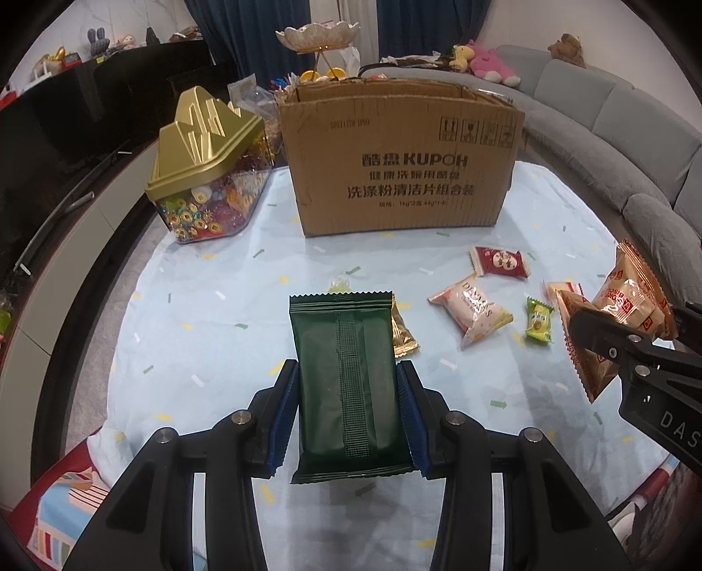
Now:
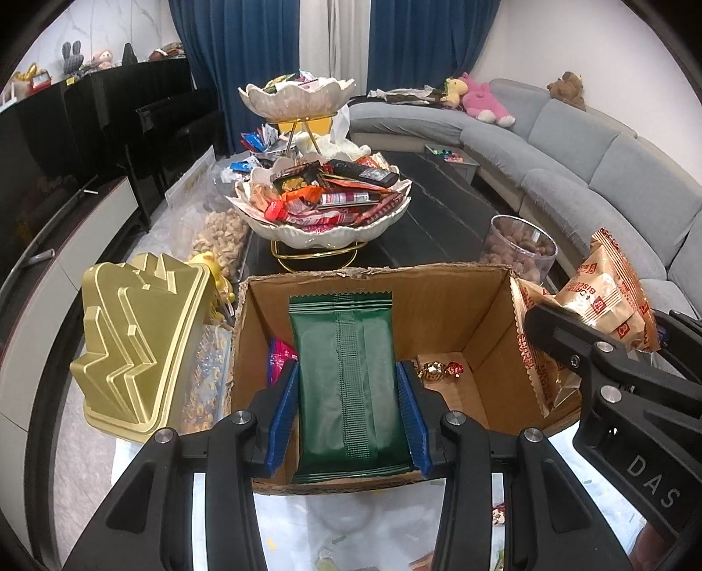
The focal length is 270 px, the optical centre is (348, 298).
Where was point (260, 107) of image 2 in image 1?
[294, 42]
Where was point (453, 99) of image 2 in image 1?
[461, 63]
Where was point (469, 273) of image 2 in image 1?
[432, 86]
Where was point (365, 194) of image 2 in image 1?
hidden
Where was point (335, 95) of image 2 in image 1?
[345, 32]
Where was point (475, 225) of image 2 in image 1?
hidden
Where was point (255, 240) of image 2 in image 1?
hidden
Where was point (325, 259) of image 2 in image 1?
hidden
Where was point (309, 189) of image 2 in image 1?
hidden
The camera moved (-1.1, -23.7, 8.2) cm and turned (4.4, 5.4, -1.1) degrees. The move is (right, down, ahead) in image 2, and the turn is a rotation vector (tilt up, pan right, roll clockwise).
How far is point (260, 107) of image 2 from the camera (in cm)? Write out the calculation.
Same point in image 1: (294, 42)
Lens distortion: too large to triangulate
Depth ≈ 31.6 cm
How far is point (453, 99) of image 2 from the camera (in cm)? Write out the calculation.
Same point in image 1: (461, 63)
Lens distortion: too large to triangulate
Depth ≈ 163.8 cm
